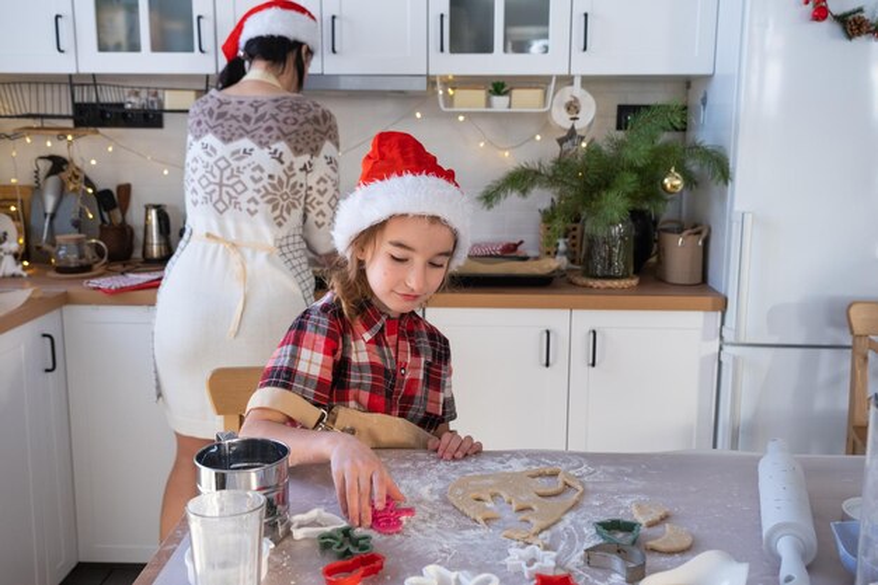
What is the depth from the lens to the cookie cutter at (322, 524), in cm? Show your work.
Edge pixels: (293, 538), (346, 521)
Real size across the line of sight ≈ 6.5 cm
Apparent size = √((346 - 293)² + (538 - 521)²) = 56 px
Focal length ≈ 840 px
Distance = focal length · real size / apparent size = 840 · 6.5 / 56 = 97.5 cm
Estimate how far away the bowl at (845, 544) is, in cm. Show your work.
Edge pixels: (852, 520), (852, 574)
Real size across the line of sight ≈ 6.0 cm
Apparent size = 574 - 520 = 54 px
Distance = focal length · real size / apparent size = 840 · 6.0 / 54 = 93.3 cm
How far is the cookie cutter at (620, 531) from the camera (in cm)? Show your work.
Edge pixels: (594, 528), (640, 533)
Real size across the line of sight ≈ 5.4 cm
Apparent size = √((640 - 594)² + (533 - 528)²) = 46 px
Distance = focal length · real size / apparent size = 840 · 5.4 / 46 = 98.6 cm
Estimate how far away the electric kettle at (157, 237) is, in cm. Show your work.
Edge pixels: (157, 204), (157, 263)
Real size across the line of sight ≈ 19.9 cm
Apparent size = 263 - 204 = 59 px
Distance = focal length · real size / apparent size = 840 · 19.9 / 59 = 283.3 cm
